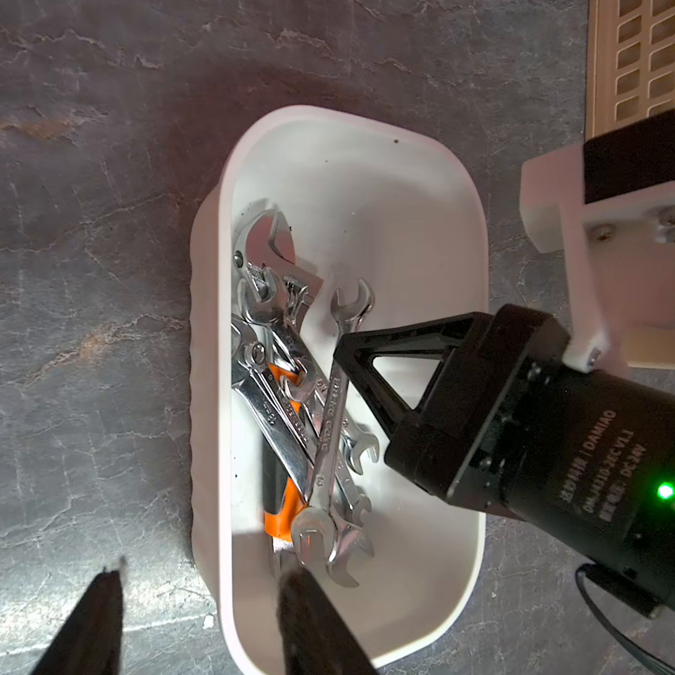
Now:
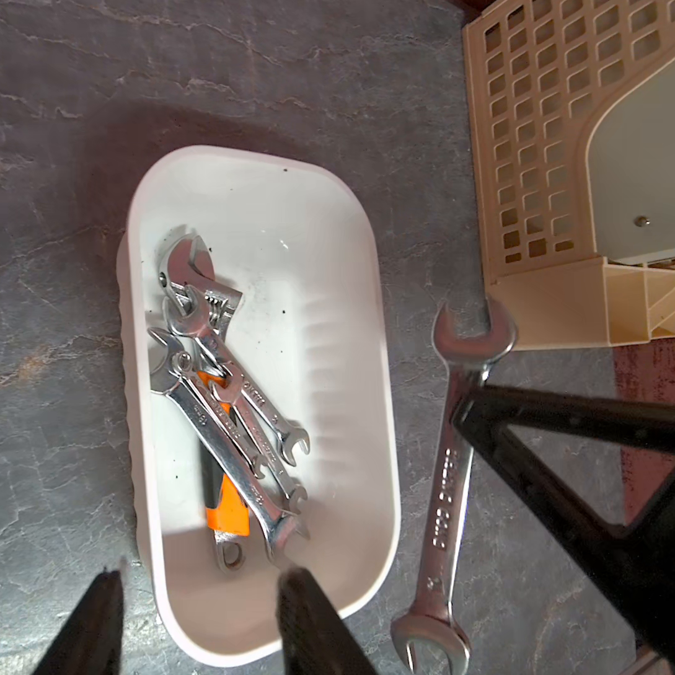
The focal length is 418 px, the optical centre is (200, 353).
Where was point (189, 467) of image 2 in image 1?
[250, 467]
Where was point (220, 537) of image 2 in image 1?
[278, 545]
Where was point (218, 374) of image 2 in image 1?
[290, 369]
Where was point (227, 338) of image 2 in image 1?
[302, 329]
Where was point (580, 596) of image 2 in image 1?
[646, 636]
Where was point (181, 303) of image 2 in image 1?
[256, 287]
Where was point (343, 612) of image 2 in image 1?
[414, 645]
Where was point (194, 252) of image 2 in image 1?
[274, 231]
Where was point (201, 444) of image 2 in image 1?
[265, 443]
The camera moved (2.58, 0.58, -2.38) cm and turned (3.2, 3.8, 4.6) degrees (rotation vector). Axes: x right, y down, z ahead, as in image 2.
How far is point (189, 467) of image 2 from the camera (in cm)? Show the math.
Same point in image 1: (250, 467)
Lens distortion: small, but non-square pixels can throw off triangulation
Depth by eye ≈ 26.8 cm
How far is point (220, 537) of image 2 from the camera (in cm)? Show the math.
Same point in image 1: (278, 545)
Lens distortion: small, but non-square pixels can throw off triangulation
Depth by eye ≈ 26.4 cm
